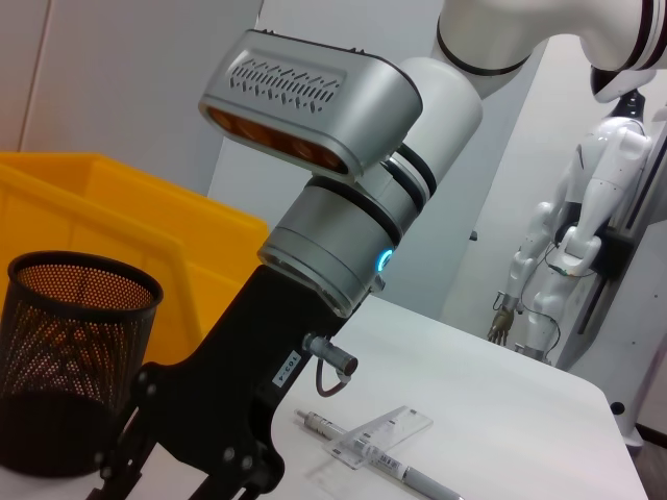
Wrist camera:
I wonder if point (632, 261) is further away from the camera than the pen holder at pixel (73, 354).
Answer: Yes
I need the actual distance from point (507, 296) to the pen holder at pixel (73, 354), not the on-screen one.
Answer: Around 2.28 m
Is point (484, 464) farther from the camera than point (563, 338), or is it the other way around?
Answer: Point (563, 338)
